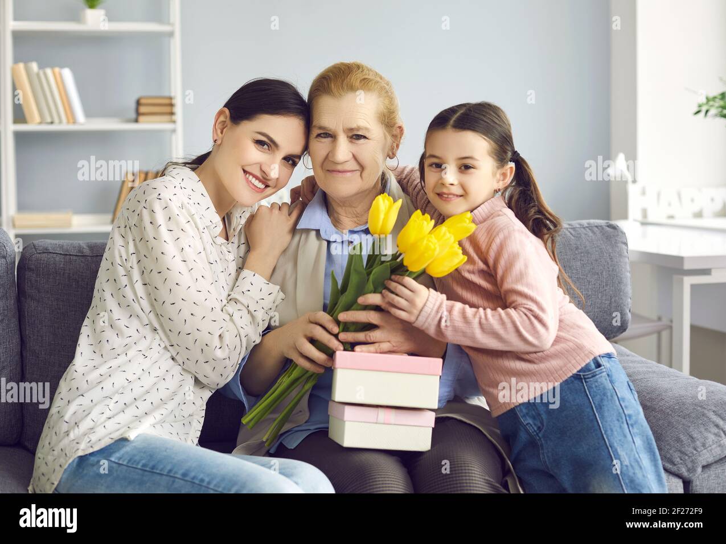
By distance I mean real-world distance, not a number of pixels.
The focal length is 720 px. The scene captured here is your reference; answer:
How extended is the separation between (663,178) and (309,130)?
2719 millimetres

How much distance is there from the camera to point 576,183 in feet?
13.0

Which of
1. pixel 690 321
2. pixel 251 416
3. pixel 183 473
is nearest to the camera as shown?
pixel 183 473

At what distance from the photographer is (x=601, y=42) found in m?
3.87

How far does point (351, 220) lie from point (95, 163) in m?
2.49

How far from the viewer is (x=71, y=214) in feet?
11.3

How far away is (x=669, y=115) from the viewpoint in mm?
3633

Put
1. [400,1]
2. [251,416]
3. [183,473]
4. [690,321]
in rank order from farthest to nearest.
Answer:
[400,1] → [690,321] → [251,416] → [183,473]

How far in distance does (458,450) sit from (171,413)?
526mm

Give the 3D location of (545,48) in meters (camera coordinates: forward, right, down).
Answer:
(3.86, 0.97, -1.19)

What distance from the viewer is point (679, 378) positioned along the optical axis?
1612 mm

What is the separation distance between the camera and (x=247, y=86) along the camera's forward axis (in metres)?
1.48

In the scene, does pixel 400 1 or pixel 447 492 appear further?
pixel 400 1

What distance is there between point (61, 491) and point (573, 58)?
3.48 metres

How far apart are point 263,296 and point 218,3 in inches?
106

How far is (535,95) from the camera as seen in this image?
3.87 meters

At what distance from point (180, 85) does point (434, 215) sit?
7.65ft

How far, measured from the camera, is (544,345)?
1255mm

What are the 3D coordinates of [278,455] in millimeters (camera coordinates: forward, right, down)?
(1438, -169, 365)

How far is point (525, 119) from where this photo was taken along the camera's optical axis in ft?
12.8

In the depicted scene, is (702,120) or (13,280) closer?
(13,280)

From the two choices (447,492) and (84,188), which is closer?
(447,492)

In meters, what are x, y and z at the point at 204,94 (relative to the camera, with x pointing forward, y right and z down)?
(3.67, -0.81, -0.90)
